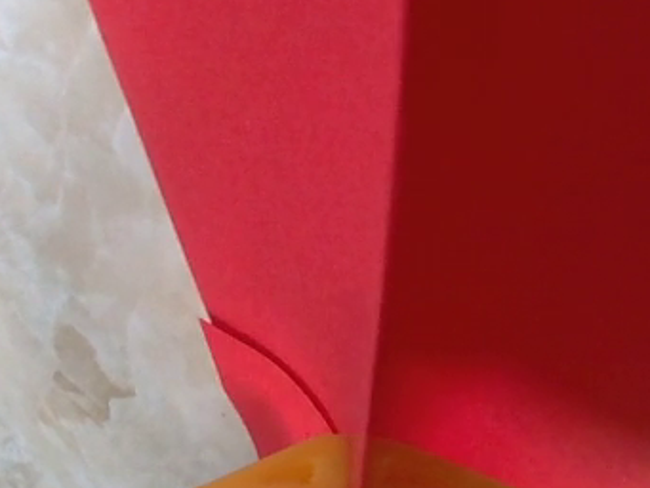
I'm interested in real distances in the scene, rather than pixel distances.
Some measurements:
point-to-point distance pixel (572, 2)–pixel (124, 10) ... 7.2 centimeters.
farther from lens, pixel (124, 10) or pixel (305, 29) ... Pixel (124, 10).
nearest to cam (pixel (393, 231)|pixel (81, 462)) ... Pixel (393, 231).
farther of pixel (572, 2) and pixel (443, 416) ... Pixel (443, 416).
